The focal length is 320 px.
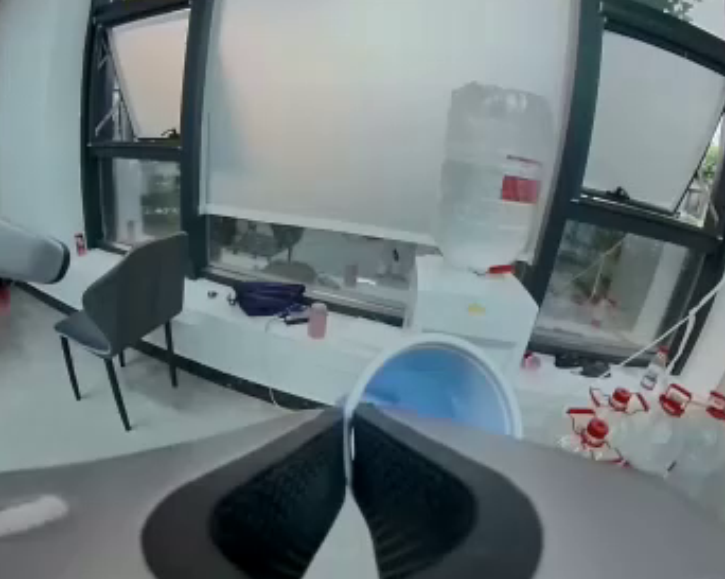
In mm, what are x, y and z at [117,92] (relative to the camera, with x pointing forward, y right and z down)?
(1461, -1549, -1201)

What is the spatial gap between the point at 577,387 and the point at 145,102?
2630 millimetres

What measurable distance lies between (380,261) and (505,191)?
0.89 meters

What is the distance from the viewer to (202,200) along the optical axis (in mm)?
1498

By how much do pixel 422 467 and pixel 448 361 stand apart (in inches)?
2.05

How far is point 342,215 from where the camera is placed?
1.41m

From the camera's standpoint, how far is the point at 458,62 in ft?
3.46

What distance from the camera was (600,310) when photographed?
1510 millimetres

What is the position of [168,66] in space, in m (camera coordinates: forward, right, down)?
(1.330, -1.075, -1.204)

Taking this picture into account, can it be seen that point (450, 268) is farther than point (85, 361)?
No

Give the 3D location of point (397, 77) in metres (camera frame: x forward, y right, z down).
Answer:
(1.122, 0.150, -0.853)

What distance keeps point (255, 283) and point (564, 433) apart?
1374 millimetres

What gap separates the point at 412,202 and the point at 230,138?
36.62 inches

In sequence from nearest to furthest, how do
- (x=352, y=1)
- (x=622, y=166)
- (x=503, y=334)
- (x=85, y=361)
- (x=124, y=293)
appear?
(x=503, y=334)
(x=124, y=293)
(x=352, y=1)
(x=622, y=166)
(x=85, y=361)

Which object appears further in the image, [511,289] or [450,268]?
[450,268]

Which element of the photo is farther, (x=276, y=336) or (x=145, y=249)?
(x=276, y=336)

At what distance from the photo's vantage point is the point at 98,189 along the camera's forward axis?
166.9 cm

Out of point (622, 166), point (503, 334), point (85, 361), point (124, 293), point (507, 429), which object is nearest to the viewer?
point (507, 429)

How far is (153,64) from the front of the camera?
1.34 m

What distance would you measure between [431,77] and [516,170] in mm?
753

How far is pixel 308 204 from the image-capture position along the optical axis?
141.8 centimetres

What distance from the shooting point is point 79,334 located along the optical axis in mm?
934

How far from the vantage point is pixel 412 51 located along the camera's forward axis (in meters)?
1.07
